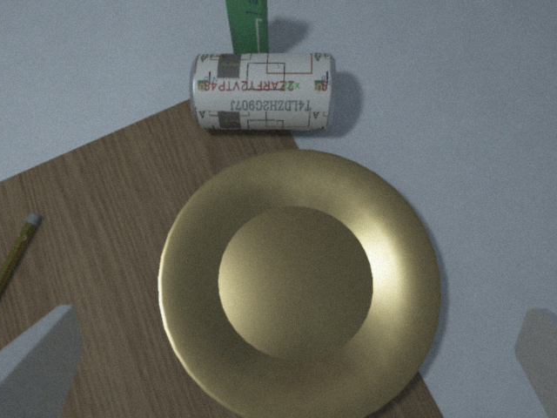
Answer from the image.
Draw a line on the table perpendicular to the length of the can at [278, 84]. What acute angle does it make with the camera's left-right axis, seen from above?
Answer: 88 deg
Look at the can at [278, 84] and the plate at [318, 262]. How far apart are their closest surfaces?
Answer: 1.8 cm
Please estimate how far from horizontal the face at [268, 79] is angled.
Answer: 14 deg
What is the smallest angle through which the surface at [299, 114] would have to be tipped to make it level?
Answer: 65 deg
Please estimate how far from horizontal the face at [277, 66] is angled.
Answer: 8 deg
